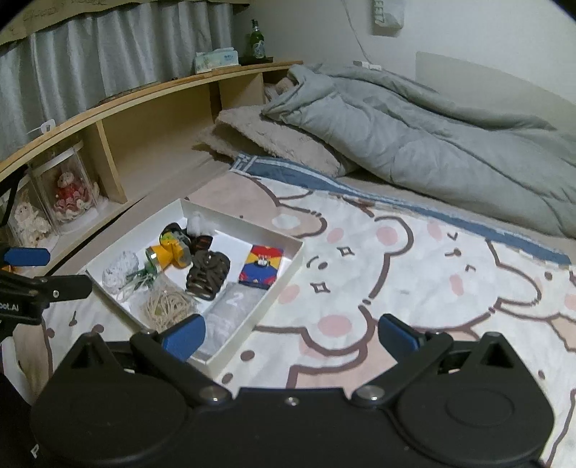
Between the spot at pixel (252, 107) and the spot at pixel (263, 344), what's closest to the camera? the spot at pixel (263, 344)
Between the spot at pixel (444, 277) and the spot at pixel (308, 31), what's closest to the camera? the spot at pixel (444, 277)
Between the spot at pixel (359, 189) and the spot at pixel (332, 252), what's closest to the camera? the spot at pixel (332, 252)
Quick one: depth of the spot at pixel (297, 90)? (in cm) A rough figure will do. around 66 cm
